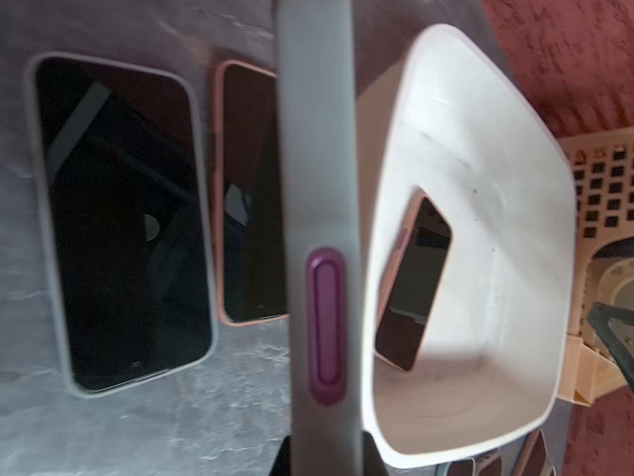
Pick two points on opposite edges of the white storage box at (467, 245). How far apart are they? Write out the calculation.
Physical size ≈ 29.0 cm
Edges: (464, 35), (471, 455)
Size in pixels = √((471 - 464)² + (455 - 35)²) = 420 px
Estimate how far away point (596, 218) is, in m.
0.443
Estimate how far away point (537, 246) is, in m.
0.455
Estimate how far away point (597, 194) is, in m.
0.450
